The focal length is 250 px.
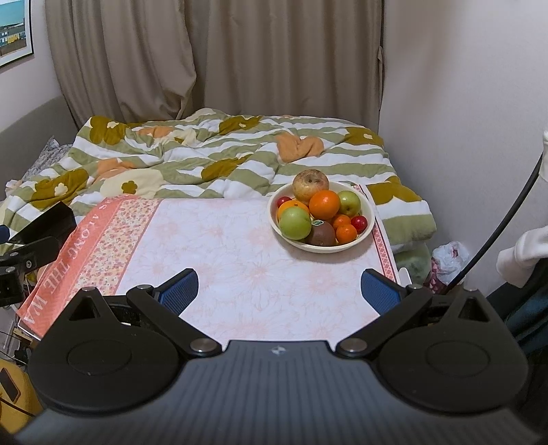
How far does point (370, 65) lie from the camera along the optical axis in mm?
1248

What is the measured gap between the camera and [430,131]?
2.894 ft

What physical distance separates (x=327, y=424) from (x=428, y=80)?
1155mm

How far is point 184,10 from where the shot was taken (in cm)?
102.0

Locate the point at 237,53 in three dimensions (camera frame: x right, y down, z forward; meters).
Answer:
(-0.237, -0.940, 1.289)

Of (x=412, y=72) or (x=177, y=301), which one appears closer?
(x=177, y=301)

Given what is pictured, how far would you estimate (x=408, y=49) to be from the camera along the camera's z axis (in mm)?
907

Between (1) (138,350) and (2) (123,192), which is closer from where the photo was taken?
(1) (138,350)

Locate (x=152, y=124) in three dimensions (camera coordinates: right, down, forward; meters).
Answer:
(-0.775, -0.544, 1.377)

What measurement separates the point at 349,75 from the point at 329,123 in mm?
389

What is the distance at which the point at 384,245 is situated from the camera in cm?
42.6

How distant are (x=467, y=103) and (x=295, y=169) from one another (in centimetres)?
70.8

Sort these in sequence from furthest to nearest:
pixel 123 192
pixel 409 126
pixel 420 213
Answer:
pixel 409 126 → pixel 123 192 → pixel 420 213

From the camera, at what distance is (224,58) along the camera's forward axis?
1.282 meters

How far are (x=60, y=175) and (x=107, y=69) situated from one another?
0.792 metres

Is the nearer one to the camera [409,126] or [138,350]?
[138,350]

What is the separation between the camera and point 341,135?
46.03 inches

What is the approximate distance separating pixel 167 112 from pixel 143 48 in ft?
1.537

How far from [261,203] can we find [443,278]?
0.660 metres

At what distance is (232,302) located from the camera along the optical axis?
36.0 centimetres

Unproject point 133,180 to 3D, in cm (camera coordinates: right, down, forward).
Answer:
(-57.2, -12.5, 89.3)

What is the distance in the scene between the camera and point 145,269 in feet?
1.317

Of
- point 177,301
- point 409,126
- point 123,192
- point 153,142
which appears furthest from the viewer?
point 153,142
